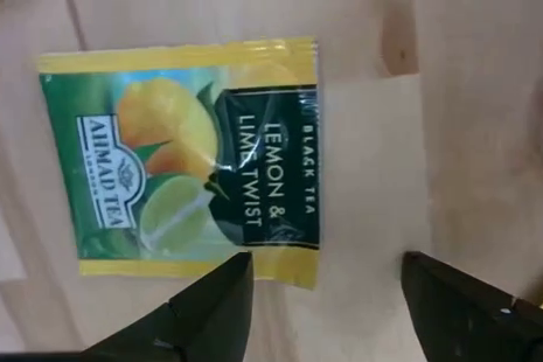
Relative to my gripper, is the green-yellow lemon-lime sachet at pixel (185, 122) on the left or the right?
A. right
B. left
B

